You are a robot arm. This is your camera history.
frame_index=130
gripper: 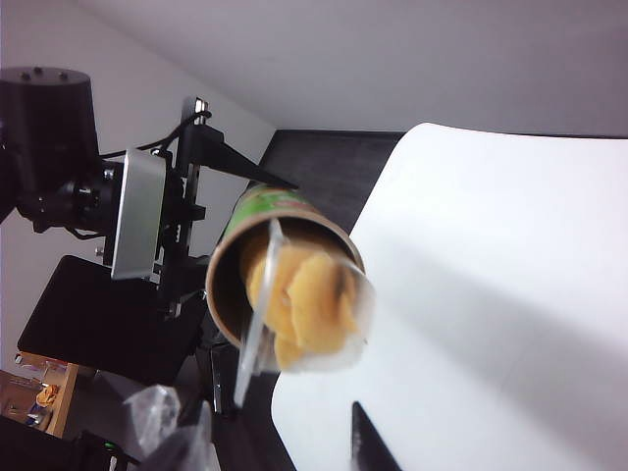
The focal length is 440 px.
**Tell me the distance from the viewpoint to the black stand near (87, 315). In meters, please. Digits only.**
1.71

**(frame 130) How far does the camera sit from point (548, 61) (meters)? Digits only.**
0.94

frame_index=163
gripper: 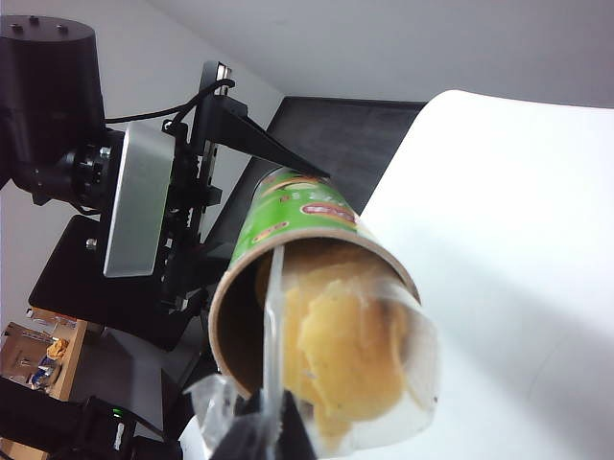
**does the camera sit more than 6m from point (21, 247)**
no

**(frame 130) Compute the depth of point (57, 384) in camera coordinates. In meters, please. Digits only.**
2.36

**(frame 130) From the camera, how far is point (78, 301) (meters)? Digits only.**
1.71

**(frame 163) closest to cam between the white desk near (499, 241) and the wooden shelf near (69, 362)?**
white desk

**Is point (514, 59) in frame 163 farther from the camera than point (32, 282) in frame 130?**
no

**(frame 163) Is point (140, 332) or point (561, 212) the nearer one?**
point (561, 212)

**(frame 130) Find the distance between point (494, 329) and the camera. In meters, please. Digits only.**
0.39

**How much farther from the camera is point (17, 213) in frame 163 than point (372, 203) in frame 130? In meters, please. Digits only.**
1.80

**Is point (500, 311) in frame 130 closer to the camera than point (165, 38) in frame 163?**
yes

